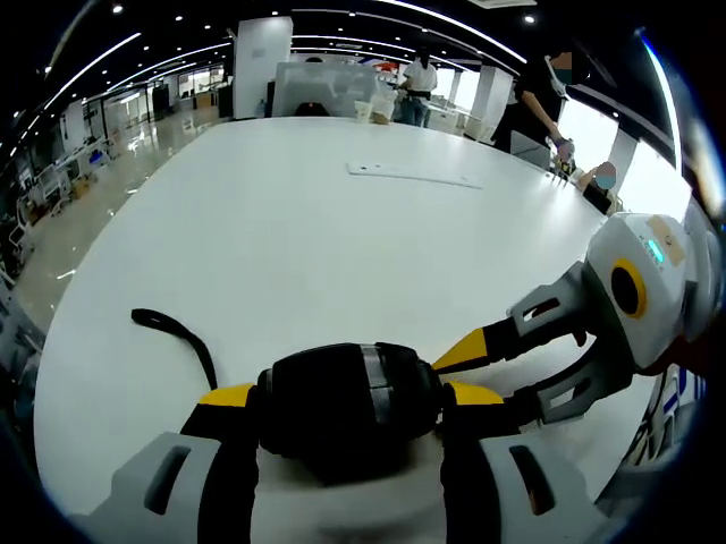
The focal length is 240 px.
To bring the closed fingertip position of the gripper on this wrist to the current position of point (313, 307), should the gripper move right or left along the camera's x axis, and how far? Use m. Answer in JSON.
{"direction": "left", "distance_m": 0.041}

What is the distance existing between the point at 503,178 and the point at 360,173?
1.579 feet

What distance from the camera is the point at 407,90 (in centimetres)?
222.3

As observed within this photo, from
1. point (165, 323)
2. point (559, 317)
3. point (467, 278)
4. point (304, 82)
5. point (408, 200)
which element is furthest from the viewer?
point (304, 82)

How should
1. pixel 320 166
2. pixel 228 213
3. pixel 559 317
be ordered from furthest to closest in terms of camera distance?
pixel 320 166, pixel 228 213, pixel 559 317

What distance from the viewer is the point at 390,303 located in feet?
0.697

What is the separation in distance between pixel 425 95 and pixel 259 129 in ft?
8.807

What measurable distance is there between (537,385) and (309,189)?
354 mm

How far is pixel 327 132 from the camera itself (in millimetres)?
603

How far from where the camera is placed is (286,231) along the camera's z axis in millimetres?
262

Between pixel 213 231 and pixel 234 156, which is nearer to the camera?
pixel 213 231

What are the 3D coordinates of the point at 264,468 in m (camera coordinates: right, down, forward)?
(-0.059, 0.122, 0.107)

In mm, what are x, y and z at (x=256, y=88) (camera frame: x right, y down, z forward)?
(-2076, -3844, 3455)

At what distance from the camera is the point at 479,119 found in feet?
14.099

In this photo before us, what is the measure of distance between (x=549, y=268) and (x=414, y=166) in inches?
13.53

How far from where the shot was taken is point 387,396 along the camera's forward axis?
7.6 centimetres

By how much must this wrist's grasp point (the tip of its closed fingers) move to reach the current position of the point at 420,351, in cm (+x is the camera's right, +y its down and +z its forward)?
(4.6, 0.2, 6.7)

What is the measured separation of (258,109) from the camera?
3.787 meters

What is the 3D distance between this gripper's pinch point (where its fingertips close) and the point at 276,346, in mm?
86

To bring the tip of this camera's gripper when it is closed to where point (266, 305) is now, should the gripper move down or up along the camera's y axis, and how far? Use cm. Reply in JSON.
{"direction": "up", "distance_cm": 3.4}

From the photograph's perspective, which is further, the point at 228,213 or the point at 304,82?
the point at 304,82

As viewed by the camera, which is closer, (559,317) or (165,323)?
(559,317)

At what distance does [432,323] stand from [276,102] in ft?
3.581

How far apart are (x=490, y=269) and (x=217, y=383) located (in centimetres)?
30.8

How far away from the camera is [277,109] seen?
821mm

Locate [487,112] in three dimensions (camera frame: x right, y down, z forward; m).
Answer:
(3.065, -3.901, 4.098)

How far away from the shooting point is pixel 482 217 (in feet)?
1.188
